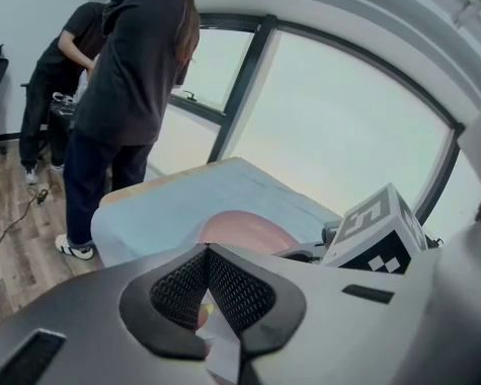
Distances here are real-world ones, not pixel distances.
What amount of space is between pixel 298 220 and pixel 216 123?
0.946 meters

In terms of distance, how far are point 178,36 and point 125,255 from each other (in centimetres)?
65.2

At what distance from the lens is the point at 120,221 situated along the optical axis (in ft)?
0.660

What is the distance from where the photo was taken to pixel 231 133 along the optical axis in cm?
112.3

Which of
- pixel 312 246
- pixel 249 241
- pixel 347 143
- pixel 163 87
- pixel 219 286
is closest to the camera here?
pixel 219 286

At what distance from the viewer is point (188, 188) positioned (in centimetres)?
37.4

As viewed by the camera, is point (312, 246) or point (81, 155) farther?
point (81, 155)

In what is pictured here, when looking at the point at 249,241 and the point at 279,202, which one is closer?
the point at 249,241

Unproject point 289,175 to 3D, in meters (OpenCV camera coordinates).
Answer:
(0.365, -0.123, 1.124)

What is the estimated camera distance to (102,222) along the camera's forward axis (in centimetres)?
19.0

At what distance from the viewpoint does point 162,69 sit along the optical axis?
376 mm

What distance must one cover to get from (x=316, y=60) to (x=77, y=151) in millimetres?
1438

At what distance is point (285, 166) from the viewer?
43.94 inches

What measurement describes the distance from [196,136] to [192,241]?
3.892 feet

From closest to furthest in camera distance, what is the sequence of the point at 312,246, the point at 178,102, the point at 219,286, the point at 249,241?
the point at 219,286
the point at 312,246
the point at 249,241
the point at 178,102

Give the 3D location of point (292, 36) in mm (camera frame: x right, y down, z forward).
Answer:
(444, -1090, 769)

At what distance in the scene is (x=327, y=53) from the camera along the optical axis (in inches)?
29.60

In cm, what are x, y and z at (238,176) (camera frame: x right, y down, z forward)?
(-0.7, -6.2, 60.8)

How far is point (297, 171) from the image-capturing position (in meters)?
1.099

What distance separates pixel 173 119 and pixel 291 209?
1.319 m

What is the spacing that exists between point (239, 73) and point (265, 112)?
1.129ft

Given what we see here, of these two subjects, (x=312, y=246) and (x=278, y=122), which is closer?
(x=312, y=246)

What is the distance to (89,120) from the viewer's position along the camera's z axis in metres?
0.315
